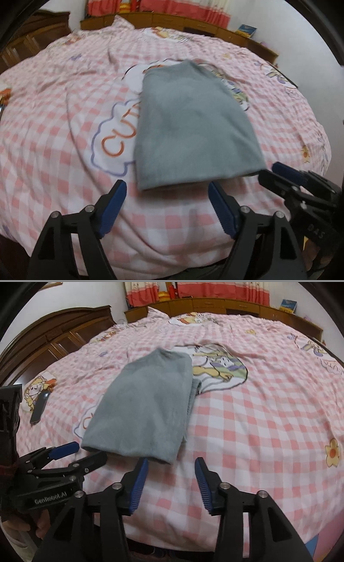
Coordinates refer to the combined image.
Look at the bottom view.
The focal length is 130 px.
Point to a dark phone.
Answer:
[39, 407]

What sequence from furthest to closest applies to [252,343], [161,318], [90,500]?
[161,318] > [252,343] > [90,500]

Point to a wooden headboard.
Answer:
[64,332]

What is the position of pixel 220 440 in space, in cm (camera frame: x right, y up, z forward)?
(5.9, -1.7, 15.8)

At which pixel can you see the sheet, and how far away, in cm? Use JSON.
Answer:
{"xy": [258, 422], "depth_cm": 16.8}

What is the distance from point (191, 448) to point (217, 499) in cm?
9.3

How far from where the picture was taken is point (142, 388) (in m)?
0.19

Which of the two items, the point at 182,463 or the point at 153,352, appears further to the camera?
the point at 153,352

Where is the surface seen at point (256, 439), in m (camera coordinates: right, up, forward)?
(0.112, -0.017, 0.152)

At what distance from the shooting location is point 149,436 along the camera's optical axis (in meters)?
0.14

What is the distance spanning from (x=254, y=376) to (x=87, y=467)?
0.33m

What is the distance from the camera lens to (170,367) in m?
0.21

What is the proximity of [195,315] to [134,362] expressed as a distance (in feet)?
3.54

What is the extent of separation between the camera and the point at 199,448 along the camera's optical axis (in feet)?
0.52

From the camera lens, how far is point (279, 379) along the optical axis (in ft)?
0.72

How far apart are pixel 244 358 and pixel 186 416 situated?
0.28 meters

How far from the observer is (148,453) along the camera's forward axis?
127 millimetres

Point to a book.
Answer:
[289,304]

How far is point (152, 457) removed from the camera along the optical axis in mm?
128

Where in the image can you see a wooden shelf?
[215, 303]

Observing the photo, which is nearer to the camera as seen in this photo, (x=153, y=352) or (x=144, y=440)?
(x=144, y=440)

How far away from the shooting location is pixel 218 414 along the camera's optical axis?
0.594 ft
